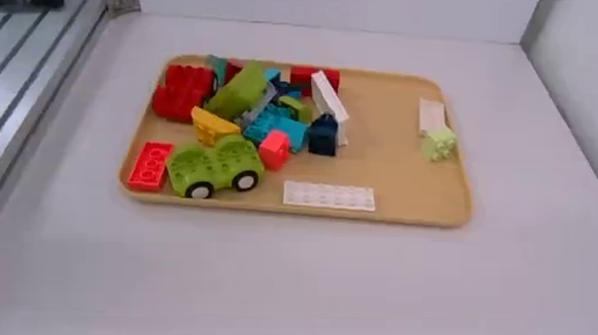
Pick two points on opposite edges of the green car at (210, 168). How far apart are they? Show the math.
Physical size ≈ 9.6 cm
Endpoints: (167, 177), (259, 159)
Size in the image = √((259 − 167)² + (177 − 159)²) = 94 px
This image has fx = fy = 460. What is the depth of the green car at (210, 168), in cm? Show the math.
Distance from the camera = focal length × physical size / size in the image = 460 × 9.6 / 94 = 47.0 cm
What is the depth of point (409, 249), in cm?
45.9
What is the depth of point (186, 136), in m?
0.53
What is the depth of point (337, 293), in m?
0.42
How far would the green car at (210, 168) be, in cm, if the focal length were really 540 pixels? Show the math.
Distance from the camera = focal length × physical size / size in the image = 540 × 9.6 / 94 = 55.1 cm
